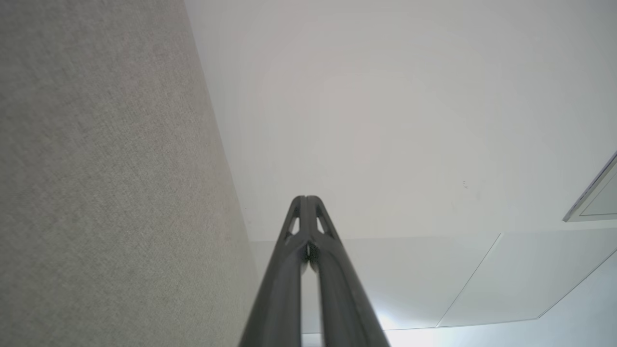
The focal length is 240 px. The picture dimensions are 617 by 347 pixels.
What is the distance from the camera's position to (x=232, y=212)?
41.6cm

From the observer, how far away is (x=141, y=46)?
0.205 meters

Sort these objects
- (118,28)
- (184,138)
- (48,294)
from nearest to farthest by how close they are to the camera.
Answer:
1. (48,294)
2. (118,28)
3. (184,138)

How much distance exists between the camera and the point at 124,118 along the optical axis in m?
0.181

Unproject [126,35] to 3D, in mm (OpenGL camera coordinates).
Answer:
(-148, 107, -187)

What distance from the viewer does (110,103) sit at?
168mm

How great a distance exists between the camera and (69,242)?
13.6cm

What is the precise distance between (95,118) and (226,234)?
0.263m

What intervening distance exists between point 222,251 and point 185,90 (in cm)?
23.3

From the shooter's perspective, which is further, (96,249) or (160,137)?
(160,137)

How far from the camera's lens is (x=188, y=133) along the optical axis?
27.6 centimetres

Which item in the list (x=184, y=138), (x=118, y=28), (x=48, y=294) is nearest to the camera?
(x=48, y=294)

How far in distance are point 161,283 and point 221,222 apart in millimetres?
146

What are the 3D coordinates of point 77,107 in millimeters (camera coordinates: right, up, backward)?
(-144, 37, -142)

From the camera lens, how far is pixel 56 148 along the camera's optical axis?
5.12 inches

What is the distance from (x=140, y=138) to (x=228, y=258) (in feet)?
0.825

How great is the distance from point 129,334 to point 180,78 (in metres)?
0.250

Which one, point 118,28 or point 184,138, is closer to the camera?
point 118,28

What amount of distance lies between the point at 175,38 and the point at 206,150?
0.137m

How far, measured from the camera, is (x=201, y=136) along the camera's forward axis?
31.3 centimetres

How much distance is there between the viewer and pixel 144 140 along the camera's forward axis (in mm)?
201

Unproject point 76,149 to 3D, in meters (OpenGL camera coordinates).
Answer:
(-0.144, 0.011, -0.142)
